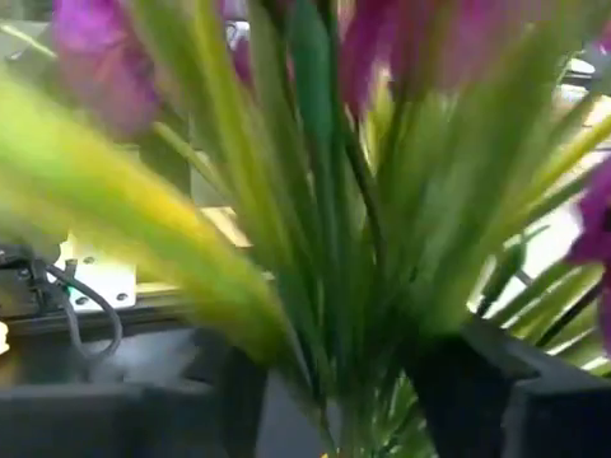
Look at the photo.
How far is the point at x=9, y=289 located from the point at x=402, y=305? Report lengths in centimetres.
32.3
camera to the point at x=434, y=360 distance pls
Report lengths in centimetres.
8.3
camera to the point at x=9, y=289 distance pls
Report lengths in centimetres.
30.1
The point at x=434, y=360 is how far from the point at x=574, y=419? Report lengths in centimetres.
3.6
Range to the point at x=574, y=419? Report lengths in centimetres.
4.7
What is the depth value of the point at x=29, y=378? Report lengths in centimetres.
28.3
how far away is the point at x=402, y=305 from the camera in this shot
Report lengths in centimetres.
8.3
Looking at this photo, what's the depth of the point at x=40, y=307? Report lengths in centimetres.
31.8
